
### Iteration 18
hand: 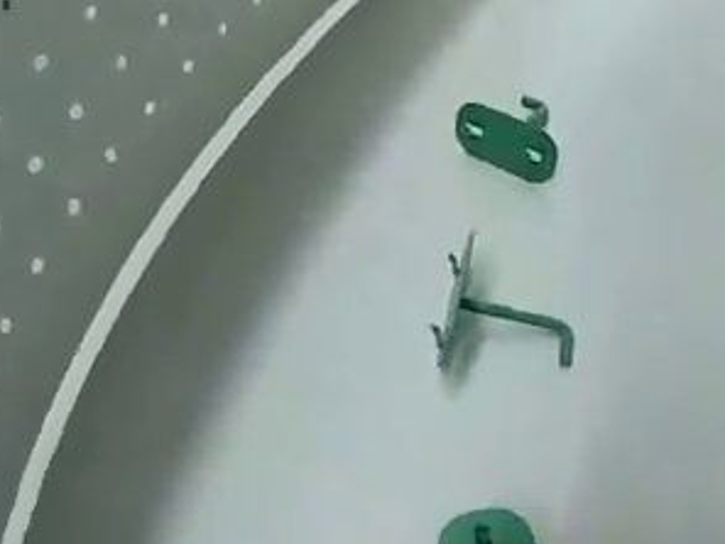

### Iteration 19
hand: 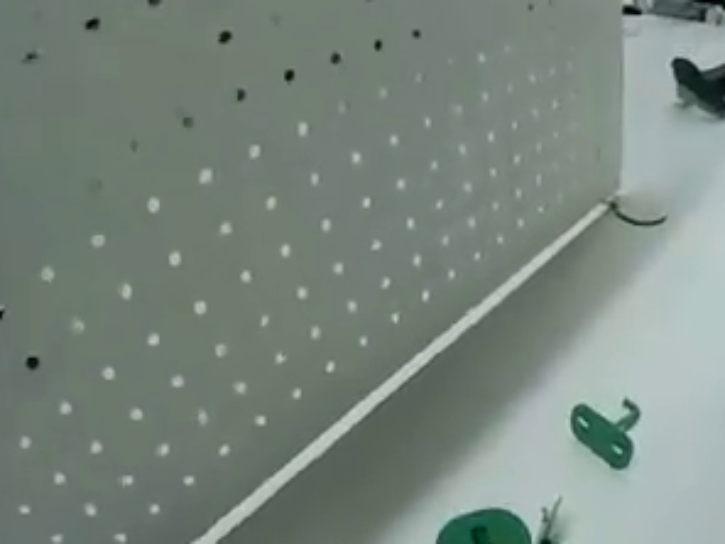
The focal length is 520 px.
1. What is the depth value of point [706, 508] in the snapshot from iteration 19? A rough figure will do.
That's 8 inches.

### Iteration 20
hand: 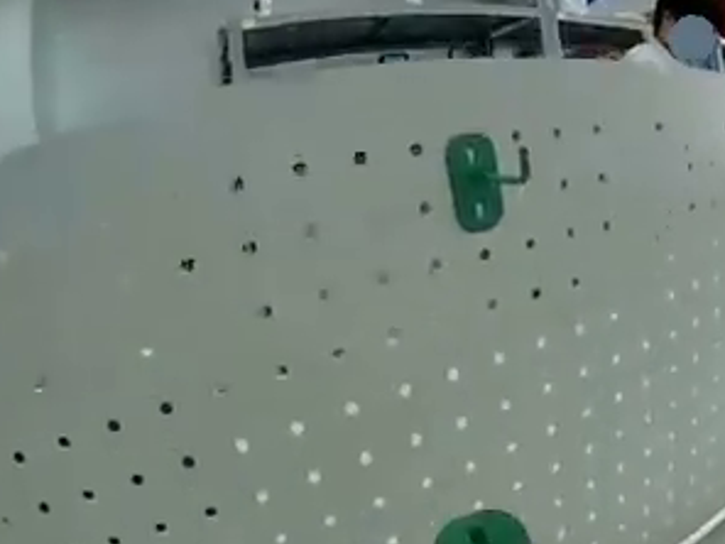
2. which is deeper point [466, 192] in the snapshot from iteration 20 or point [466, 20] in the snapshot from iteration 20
Point [466, 20] in the snapshot from iteration 20 sits farther back.
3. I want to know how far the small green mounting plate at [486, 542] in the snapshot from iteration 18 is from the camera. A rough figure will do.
Roughly 5 inches.
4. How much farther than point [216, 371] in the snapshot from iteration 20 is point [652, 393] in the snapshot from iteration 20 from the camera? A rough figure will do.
Looks like 3 inches.
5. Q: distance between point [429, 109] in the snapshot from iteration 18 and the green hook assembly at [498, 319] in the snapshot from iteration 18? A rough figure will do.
~4 inches
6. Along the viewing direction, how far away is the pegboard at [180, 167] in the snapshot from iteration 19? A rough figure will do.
Somewhere near 8 inches.
